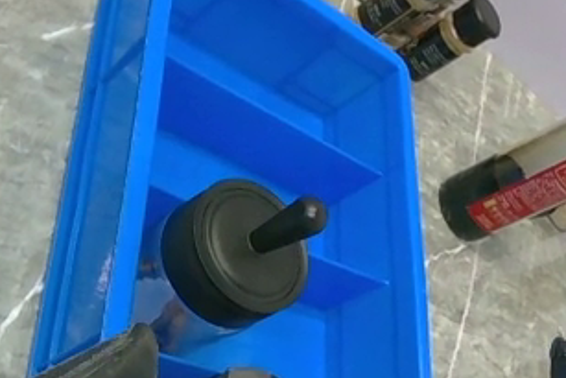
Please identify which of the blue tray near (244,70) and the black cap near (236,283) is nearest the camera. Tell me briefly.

The black cap.

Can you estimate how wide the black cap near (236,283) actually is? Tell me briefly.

The black cap near (236,283): about 6.4 cm.

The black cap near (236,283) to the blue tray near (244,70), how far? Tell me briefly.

~26.3 cm

